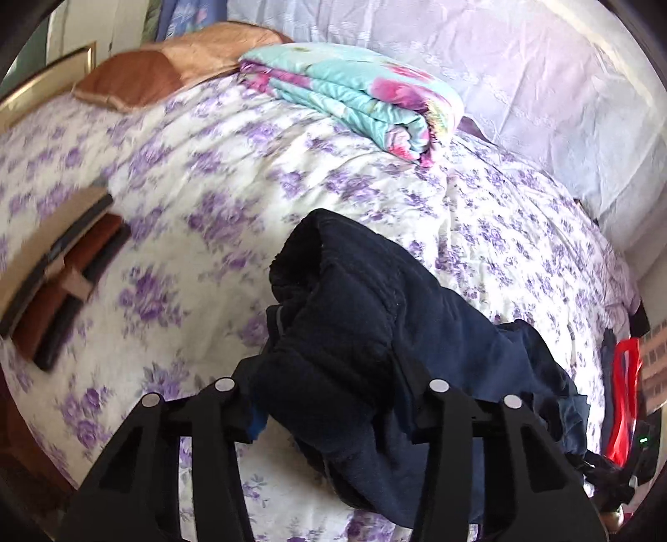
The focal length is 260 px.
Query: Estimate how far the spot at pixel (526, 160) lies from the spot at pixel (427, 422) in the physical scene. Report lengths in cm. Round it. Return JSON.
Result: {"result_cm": 80}
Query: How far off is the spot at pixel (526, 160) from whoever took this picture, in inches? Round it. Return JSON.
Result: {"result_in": 21}
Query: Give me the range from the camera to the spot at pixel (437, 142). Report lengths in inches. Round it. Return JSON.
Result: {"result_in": 13}
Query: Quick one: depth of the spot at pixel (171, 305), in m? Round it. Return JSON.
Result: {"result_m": 0.15}
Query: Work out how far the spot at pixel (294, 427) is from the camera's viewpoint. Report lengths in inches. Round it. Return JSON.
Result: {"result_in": 3}
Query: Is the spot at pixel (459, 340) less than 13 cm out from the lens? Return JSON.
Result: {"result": false}
